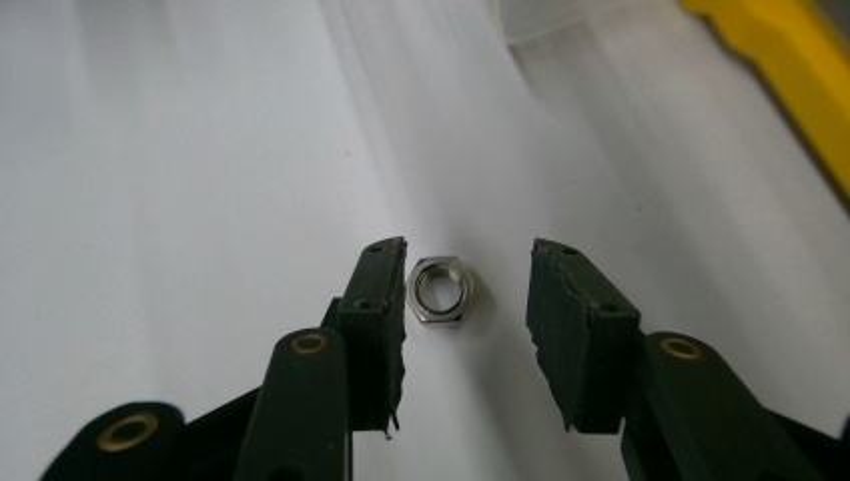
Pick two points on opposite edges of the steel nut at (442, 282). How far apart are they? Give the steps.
Real size ≈ 2.1 cm
Edge pixels: (442, 257), (442, 321)
Size in pixels = 321 - 257 = 64 px
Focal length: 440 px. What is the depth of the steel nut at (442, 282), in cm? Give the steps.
Depth = focal length · real size / size in pixels = 440 · 2.1 / 64 = 14.4 cm
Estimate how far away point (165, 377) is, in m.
0.15
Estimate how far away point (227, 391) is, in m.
0.14
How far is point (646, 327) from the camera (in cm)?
13.5
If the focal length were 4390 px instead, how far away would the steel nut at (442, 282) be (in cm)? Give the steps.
Depth = focal length · real size / size in pixels = 4390 · 2.1 / 64 = 144.0 cm
